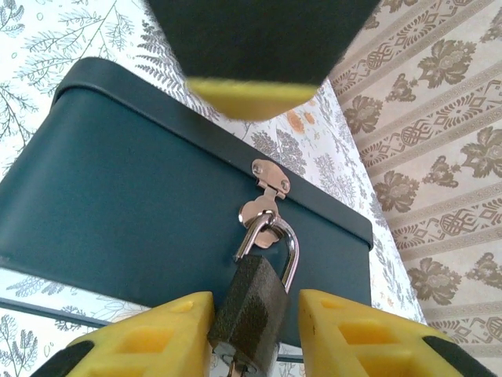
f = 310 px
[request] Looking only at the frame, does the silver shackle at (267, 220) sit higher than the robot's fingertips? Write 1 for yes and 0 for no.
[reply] 1
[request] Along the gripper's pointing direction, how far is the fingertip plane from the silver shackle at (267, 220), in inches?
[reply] roughly 1.4 in
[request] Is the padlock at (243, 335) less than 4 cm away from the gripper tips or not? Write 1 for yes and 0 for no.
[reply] 1
